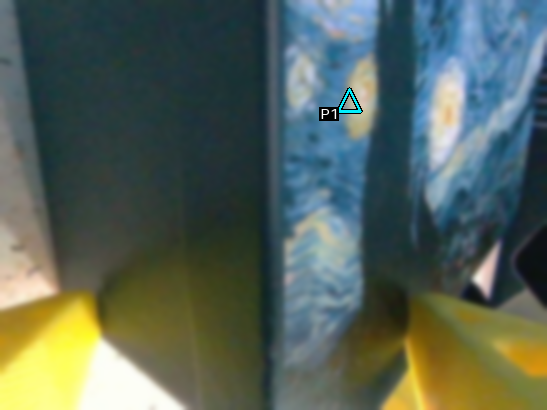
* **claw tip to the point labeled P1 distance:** 59 millimeters
